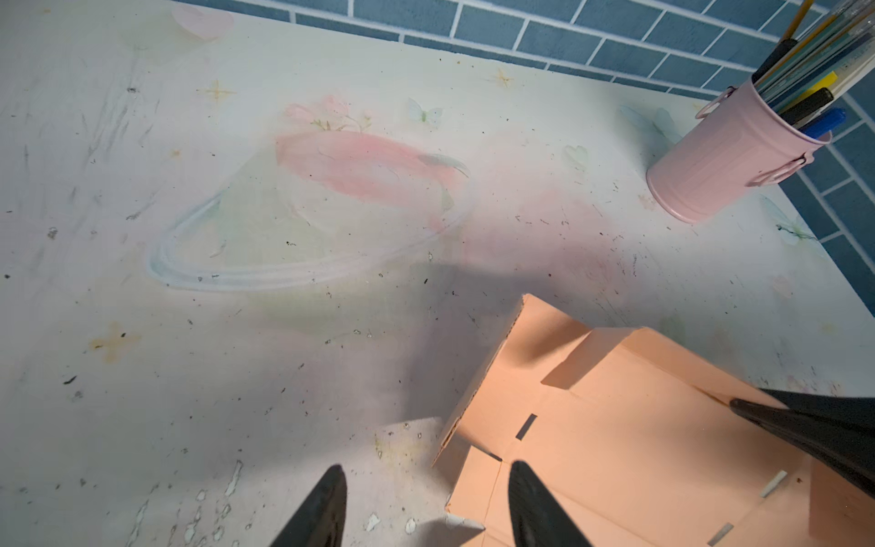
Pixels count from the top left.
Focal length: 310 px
If some code reports x(the pale butterfly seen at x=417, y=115) > x(the pink cup) for this photo, which way across the image, left or right, does its x-axis run?
Left.
Sweeping the pink cup away from the pale butterfly means moving it which way in the image, right or left?
Right.
